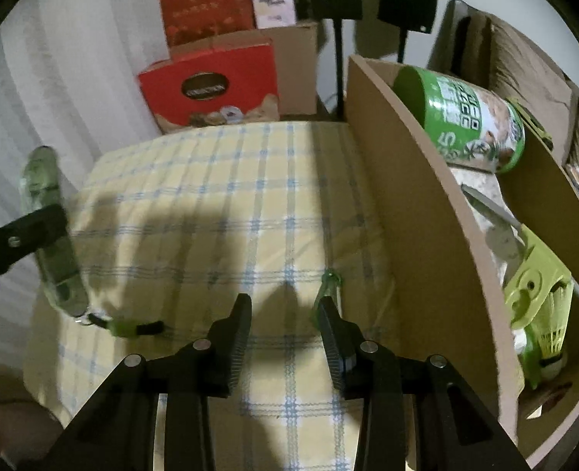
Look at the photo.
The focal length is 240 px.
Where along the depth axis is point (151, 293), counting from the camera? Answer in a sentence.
In camera coordinates, point (151, 293) has a depth of 0.165 m.
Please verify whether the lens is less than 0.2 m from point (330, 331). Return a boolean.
True
